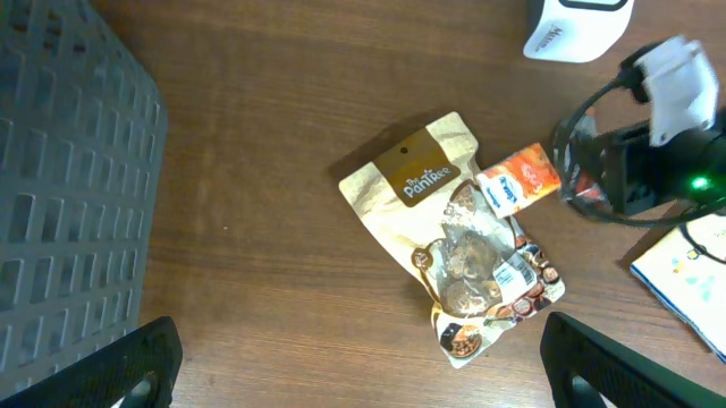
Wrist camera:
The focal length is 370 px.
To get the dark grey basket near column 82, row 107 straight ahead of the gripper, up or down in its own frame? up
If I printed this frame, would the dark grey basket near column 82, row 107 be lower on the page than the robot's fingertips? no
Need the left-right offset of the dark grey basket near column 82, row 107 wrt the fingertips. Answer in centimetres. 19.3cm to the left
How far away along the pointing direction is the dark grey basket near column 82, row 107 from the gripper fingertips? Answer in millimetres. 183mm
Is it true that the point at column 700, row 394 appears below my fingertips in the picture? yes
